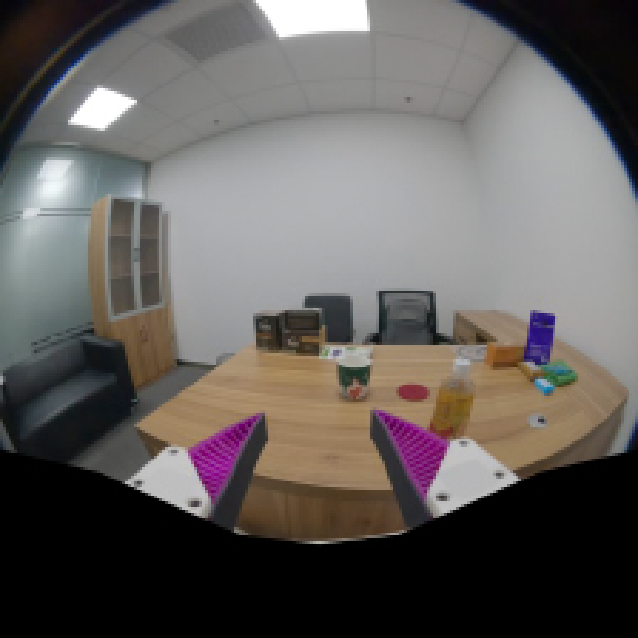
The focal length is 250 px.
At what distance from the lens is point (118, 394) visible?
1335 mm

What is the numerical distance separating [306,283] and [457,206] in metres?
1.496

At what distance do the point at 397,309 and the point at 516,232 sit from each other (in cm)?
112.8

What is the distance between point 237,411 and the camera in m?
0.543

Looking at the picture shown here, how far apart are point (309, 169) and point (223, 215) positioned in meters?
0.885

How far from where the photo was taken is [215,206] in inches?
80.64

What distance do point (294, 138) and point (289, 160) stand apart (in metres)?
0.253

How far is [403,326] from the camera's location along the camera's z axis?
155.6cm

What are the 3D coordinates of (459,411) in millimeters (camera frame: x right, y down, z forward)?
(230, 155, 343)

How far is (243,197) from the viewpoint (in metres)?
1.995

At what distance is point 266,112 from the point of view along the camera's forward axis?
64.13 inches

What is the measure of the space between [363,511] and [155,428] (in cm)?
47.0

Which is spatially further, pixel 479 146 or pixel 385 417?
pixel 479 146

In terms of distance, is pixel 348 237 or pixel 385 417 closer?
pixel 385 417

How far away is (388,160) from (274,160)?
0.998 meters

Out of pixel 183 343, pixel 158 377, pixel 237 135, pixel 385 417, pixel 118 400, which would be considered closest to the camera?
pixel 385 417

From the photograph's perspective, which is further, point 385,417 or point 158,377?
point 158,377

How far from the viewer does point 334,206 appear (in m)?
1.909

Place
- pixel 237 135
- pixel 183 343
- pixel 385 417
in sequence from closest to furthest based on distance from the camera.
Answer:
1. pixel 385 417
2. pixel 237 135
3. pixel 183 343

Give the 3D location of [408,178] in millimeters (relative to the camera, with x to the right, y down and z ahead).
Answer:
(740, -1172, 1756)

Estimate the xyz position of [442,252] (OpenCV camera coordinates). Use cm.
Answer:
(102.3, -54.9, 185.6)

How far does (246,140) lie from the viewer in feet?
6.104

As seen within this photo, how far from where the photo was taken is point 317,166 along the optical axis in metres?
1.844
